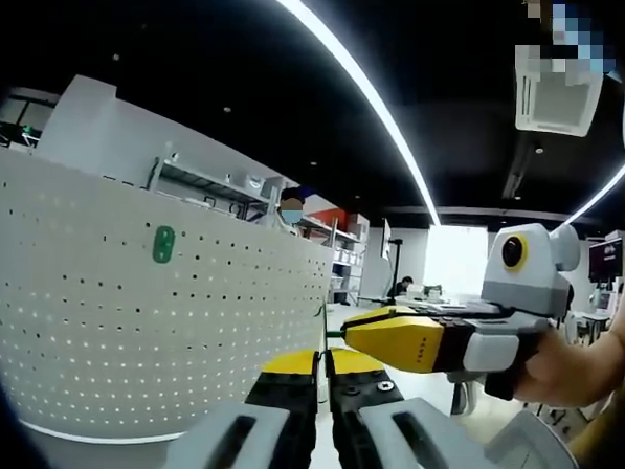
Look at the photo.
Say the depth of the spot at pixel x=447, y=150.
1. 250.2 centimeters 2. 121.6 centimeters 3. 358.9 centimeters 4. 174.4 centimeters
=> 1
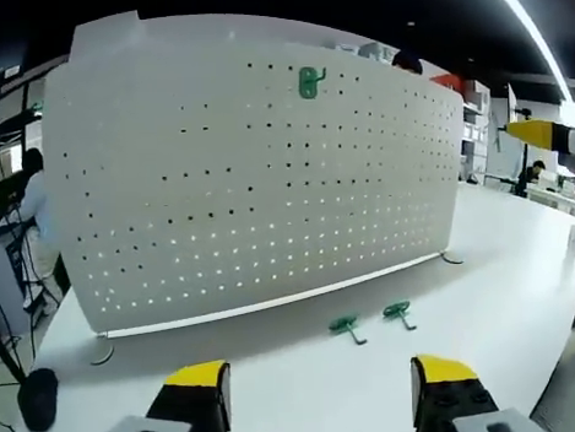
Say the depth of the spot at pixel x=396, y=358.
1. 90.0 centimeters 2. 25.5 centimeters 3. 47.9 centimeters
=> 2
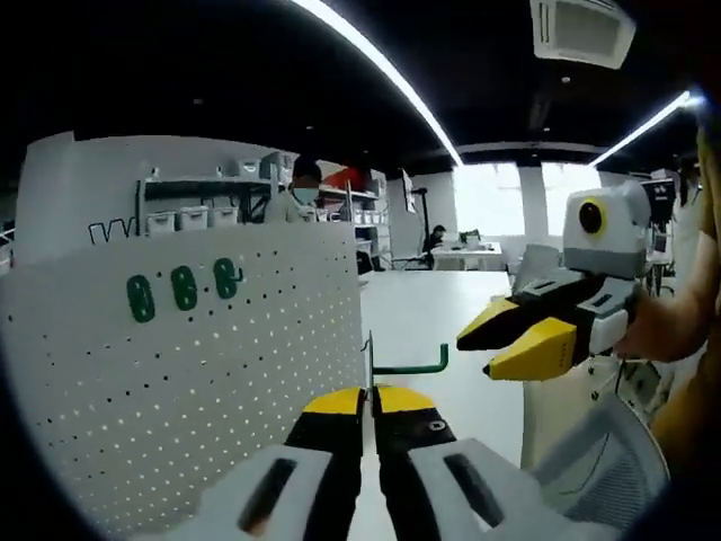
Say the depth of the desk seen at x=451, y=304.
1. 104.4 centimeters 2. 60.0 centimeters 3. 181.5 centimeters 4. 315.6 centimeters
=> 1
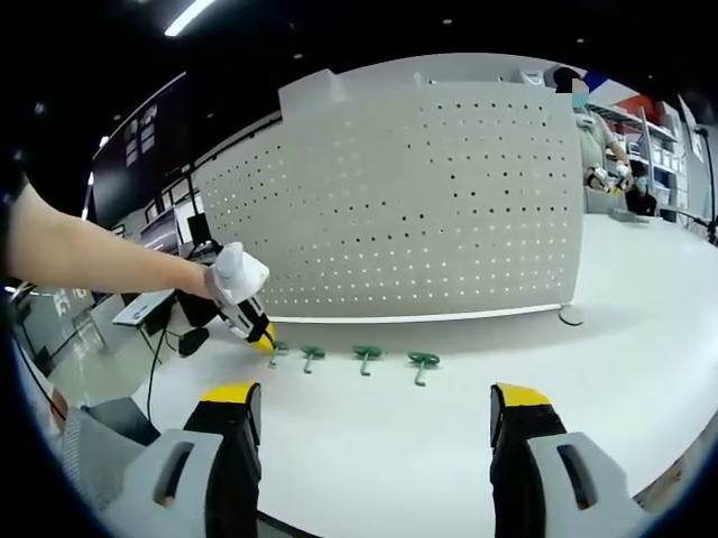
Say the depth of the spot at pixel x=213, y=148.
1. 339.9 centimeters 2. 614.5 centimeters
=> 1
